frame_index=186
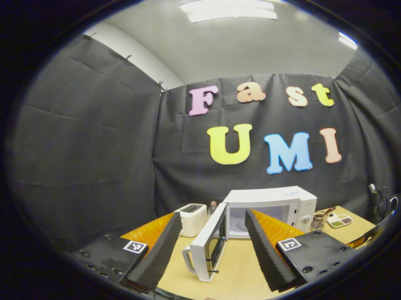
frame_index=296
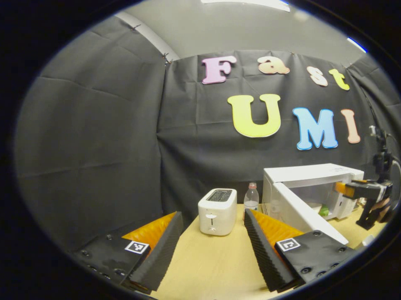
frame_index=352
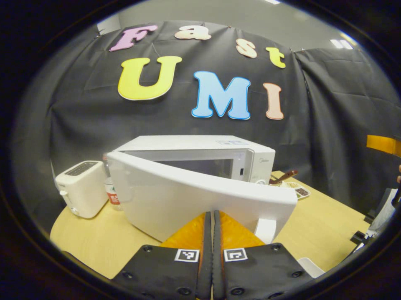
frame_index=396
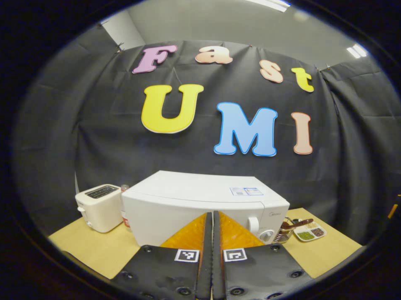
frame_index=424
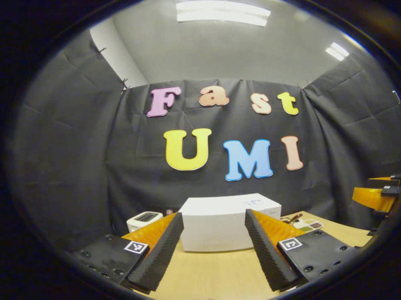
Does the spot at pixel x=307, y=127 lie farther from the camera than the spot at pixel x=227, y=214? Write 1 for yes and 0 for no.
1
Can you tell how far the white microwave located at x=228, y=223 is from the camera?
17.7 in.
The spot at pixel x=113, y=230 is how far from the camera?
28.7 in.
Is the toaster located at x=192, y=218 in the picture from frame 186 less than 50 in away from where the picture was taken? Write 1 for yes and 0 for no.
1
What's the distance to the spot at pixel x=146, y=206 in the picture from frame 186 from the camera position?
37.8 in.
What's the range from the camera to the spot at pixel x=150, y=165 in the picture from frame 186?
43.5 in.
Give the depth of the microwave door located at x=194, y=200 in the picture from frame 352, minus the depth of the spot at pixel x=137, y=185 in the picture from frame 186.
-30.7 in.
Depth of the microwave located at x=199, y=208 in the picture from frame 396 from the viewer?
10.4 in.
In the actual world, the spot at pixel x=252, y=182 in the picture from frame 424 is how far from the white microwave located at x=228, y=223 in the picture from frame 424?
19.9 in.
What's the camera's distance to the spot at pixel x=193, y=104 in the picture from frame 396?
26.9 in.
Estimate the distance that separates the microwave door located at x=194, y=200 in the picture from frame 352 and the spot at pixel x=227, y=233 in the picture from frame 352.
2.7 in.
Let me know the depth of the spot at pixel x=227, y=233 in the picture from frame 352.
3.7 in.
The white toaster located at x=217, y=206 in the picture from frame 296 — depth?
17.3 in.
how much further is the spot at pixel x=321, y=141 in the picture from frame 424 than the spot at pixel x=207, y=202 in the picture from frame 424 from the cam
9.5 in.
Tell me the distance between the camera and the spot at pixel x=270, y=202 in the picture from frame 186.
18.9 in.
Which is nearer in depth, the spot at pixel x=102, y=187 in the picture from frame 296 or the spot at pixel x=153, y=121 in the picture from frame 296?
The spot at pixel x=102, y=187 in the picture from frame 296.
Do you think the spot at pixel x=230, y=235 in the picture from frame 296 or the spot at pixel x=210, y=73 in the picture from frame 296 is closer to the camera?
The spot at pixel x=230, y=235 in the picture from frame 296.
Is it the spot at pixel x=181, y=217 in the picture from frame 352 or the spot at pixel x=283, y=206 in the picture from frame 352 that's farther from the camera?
The spot at pixel x=181, y=217 in the picture from frame 352.
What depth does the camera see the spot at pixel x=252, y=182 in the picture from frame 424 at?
34.5 in.
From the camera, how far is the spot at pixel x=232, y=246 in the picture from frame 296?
14.3 in.
